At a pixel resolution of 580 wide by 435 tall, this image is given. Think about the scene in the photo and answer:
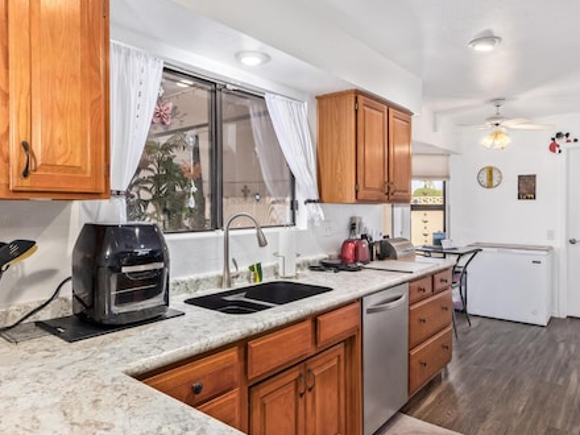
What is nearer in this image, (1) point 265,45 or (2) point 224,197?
(1) point 265,45

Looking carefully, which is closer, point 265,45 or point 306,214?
point 265,45

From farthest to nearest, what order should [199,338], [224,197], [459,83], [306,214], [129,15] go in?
[459,83]
[306,214]
[224,197]
[129,15]
[199,338]

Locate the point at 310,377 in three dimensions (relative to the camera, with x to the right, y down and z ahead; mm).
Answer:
(88, 725, 2002)

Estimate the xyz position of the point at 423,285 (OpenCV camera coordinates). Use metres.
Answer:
(0.90, 0.46, 3.03)

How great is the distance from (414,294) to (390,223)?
256cm

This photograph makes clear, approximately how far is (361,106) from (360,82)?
0.19 m

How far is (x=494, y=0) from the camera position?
7.86 feet

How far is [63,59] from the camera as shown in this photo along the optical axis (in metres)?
1.36

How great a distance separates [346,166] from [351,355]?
4.26 ft

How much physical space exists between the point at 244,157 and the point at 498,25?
5.70ft

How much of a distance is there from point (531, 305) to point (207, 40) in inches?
179

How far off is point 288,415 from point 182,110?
1.61 m

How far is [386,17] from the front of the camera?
255cm

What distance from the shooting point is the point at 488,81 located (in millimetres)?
3856

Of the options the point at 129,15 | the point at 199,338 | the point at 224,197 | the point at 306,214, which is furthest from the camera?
the point at 306,214

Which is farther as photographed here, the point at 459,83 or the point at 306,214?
the point at 459,83

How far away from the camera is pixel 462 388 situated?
3.29 meters

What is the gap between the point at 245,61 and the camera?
236cm

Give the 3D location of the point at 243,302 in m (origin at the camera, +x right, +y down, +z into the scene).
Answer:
(-0.24, 0.42, 2.17)

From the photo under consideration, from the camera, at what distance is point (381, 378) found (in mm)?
2511

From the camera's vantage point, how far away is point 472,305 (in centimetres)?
535

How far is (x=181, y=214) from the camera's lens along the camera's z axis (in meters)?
2.32
